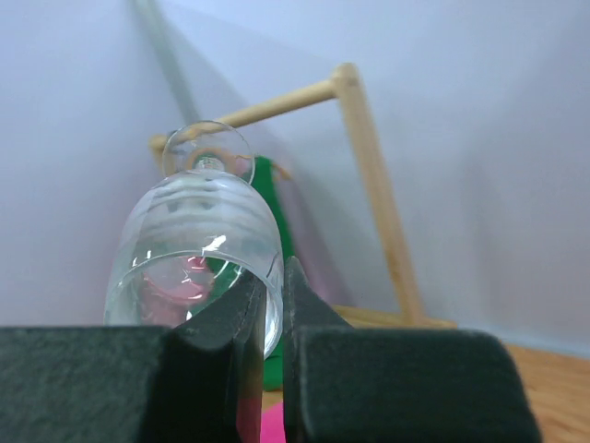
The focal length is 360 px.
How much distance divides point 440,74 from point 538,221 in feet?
0.945

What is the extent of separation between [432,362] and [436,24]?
636 millimetres

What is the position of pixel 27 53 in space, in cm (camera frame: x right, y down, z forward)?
(-53.6, -33.4, 71.8)

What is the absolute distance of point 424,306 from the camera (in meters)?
0.812

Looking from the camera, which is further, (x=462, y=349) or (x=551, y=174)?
(x=551, y=174)

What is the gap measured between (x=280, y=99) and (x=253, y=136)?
34.6 centimetres

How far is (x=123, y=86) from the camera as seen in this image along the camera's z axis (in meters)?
0.854

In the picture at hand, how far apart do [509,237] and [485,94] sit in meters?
0.251

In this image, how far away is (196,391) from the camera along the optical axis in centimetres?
4.5

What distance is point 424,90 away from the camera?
599 mm

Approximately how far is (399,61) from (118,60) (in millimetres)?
652

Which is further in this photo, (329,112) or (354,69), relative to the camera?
(329,112)

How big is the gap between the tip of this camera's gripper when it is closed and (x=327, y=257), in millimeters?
801

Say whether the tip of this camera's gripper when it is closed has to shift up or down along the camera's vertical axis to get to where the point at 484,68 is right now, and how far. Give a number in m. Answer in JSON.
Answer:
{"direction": "up", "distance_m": 0.245}

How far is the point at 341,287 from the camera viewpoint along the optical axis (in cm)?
95.9

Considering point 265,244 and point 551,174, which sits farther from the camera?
point 551,174

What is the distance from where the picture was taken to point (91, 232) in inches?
31.59

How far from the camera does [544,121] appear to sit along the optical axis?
51.5 centimetres

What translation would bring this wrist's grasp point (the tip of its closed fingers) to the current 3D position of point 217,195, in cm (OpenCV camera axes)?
(-2.4, -2.9, -0.4)

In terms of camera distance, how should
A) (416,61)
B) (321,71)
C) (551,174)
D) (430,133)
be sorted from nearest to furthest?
(551,174), (416,61), (430,133), (321,71)

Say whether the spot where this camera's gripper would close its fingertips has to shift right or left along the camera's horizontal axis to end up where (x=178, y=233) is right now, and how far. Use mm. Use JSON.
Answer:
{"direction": "left", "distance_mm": 34}

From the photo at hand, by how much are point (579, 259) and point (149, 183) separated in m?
0.897

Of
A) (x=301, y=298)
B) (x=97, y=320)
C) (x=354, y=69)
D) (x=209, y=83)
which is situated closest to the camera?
(x=301, y=298)

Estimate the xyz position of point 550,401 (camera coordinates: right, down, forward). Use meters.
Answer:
(0.411, 0.290, 0.565)

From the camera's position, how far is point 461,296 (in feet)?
2.424

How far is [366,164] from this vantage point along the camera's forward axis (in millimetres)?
505

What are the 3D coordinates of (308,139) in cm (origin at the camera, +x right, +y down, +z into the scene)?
(3.6, -17.6, 79.8)
